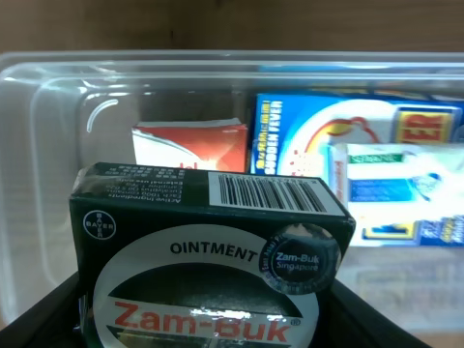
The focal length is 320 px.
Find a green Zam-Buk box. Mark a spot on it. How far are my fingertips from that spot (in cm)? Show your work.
Where the fingertips would meet: pixel (187, 285), depth ≈ 9.5 cm
Green Zam-Buk box: pixel (211, 246), depth ≈ 6.8 cm
Forward = object depth - fingertip depth = 6.8 - 9.5 = -2.7 cm
Right of the fingertips ≈ 0.5 cm
Down from the fingertips ≈ -1.8 cm
Distance = √(forward² + right² + down²) = √((-2.7)² + 0.5² + (-1.8)²) = 3.3 cm
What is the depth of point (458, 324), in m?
0.271
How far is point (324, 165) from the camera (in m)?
0.206
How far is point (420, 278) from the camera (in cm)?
26.1
